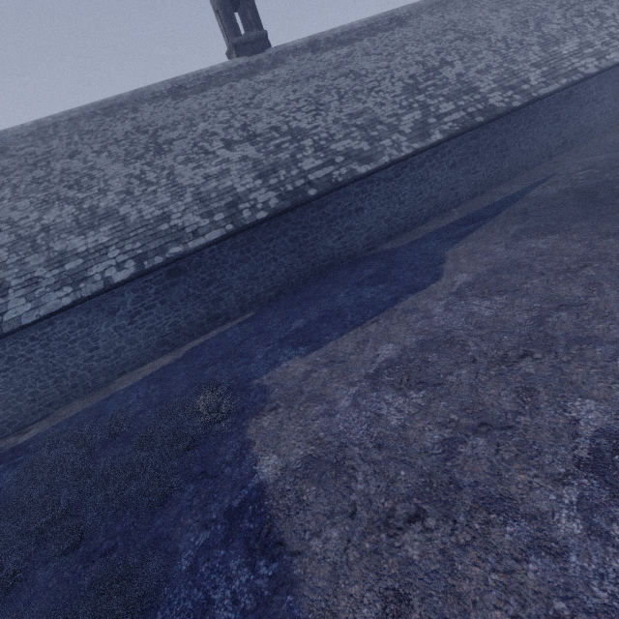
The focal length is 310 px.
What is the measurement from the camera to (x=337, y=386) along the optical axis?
20.6 feet

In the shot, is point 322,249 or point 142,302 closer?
point 142,302

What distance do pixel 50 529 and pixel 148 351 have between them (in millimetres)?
5930

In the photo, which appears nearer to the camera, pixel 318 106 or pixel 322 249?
pixel 322 249

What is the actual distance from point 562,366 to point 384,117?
11899 millimetres

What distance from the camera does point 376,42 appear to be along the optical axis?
1542 cm

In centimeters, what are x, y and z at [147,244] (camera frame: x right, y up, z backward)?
(-526, 212, -1005)

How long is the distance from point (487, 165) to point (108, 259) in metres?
15.4

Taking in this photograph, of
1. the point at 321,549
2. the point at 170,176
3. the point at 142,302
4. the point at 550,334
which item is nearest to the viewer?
the point at 321,549

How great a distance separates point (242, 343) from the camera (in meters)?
9.44

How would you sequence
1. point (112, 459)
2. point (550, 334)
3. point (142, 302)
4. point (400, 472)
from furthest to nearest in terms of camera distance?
point (142, 302) → point (112, 459) → point (550, 334) → point (400, 472)

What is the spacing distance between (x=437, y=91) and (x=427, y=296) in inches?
429

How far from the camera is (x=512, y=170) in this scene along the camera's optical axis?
14141mm

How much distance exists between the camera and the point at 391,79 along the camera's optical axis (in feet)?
45.8

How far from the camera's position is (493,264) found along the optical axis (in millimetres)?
8266

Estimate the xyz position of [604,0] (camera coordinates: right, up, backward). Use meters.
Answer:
(15.98, 16.71, -16.73)

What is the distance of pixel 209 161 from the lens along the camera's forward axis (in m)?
11.6

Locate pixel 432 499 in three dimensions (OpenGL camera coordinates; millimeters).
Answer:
(1535, -2365, -3852)

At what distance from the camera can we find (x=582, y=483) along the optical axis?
3.46 meters

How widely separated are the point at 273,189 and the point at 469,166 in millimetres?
8604

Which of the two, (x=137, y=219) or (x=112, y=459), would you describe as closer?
(x=112, y=459)

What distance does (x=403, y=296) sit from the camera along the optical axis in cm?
848

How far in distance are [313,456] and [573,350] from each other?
179 inches
